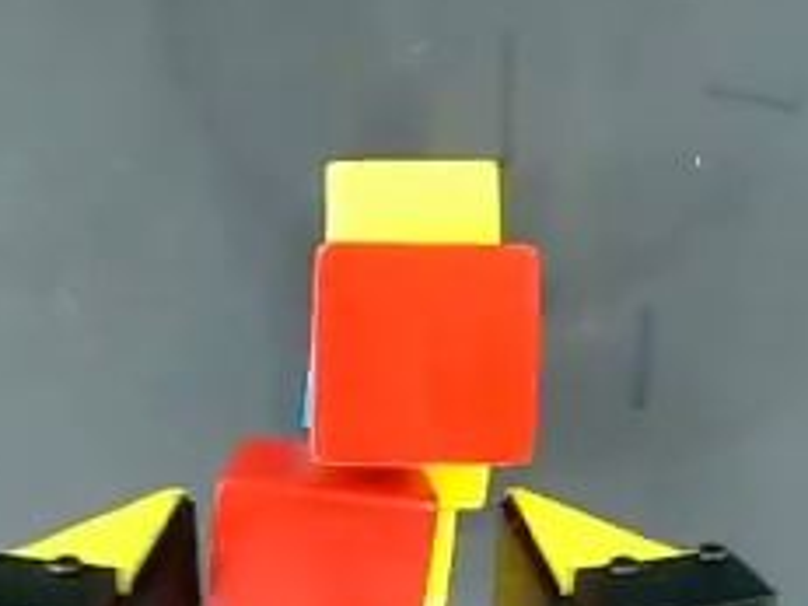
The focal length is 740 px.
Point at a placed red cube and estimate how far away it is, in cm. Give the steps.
Position in the image: (424, 331)
Edge pixels: (313, 353), (540, 353)
Span in the image = 540 − 313 = 227 px
Real span ≈ 2.9 cm
Distance from the camera = focal length × real span ÷ span in the image = 740 × 2.9 ÷ 227 = 9.5 cm
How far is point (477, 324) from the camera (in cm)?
9.4
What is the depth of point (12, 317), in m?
0.210
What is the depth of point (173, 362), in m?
0.210
